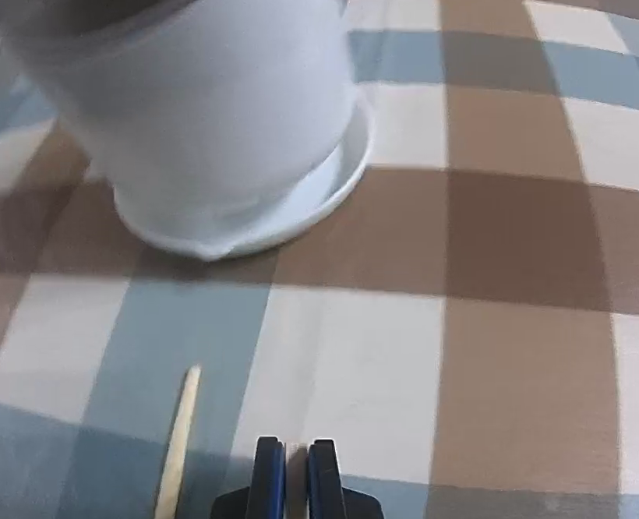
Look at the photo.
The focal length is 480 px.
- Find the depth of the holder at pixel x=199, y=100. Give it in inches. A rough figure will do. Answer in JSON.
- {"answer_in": 5}
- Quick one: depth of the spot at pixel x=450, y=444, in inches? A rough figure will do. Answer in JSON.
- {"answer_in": 5}
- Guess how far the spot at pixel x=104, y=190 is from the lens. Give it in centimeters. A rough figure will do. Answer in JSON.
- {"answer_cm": 23}
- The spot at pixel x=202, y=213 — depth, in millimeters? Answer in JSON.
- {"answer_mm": 164}
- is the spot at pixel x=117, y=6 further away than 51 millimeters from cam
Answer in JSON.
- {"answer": true}
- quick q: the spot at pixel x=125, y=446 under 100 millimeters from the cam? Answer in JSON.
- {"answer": false}
